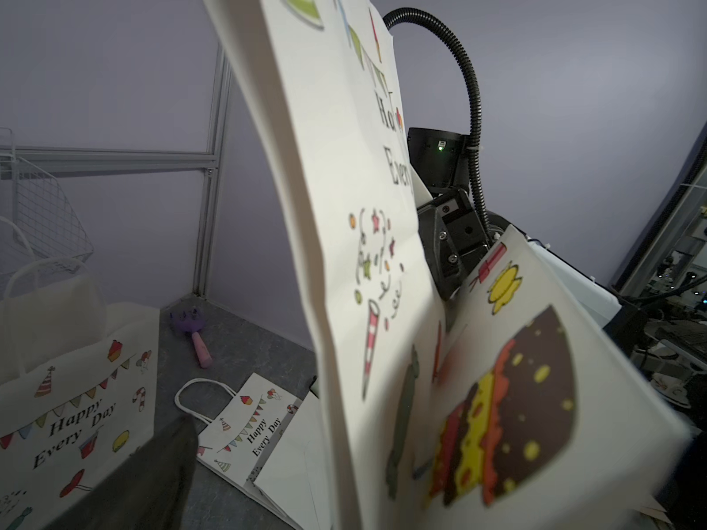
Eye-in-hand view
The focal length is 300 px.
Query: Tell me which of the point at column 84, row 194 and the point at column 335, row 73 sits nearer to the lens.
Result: point at column 335, row 73
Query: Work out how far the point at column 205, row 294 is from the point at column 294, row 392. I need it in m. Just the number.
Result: 0.446
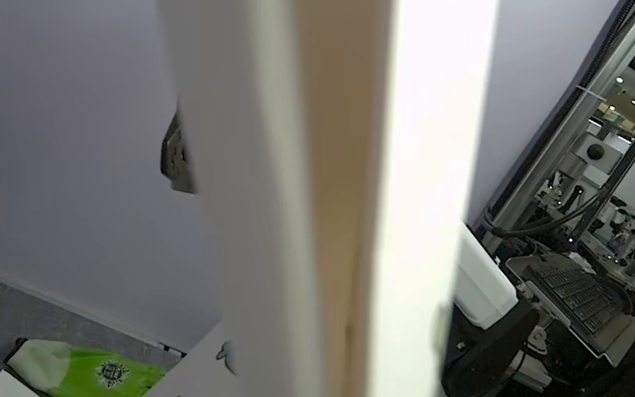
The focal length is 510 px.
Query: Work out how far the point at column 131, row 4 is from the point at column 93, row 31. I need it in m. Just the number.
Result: 0.060
